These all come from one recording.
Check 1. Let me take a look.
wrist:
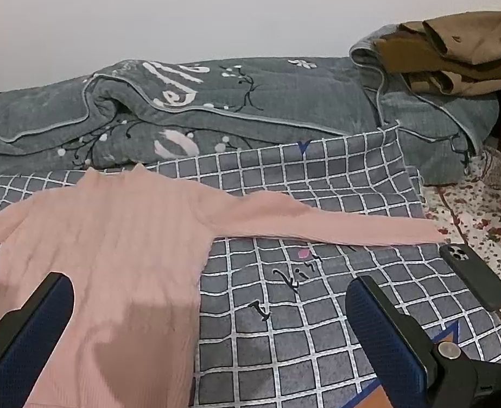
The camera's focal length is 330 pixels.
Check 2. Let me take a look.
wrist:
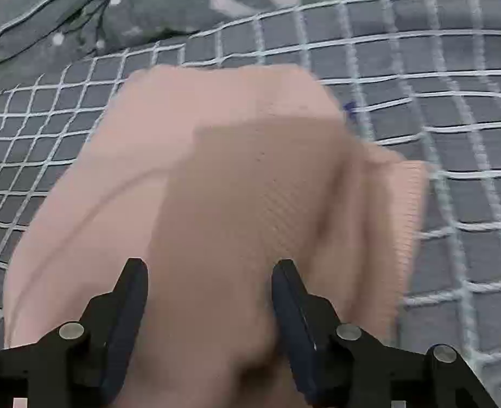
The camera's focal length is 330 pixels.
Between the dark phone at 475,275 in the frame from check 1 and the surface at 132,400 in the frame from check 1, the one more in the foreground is the surface at 132,400 in the frame from check 1.
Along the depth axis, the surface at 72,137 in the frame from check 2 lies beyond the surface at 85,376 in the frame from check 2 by 9.6 in.
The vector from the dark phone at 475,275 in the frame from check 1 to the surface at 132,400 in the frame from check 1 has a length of 18.9 in.
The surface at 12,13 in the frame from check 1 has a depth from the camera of 32.6 in.
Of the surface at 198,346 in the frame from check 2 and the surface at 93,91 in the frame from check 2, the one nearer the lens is the surface at 198,346 in the frame from check 2.
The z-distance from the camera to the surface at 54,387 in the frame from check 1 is 11.3 in.
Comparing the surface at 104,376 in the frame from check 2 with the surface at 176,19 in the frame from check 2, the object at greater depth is the surface at 176,19 in the frame from check 2.
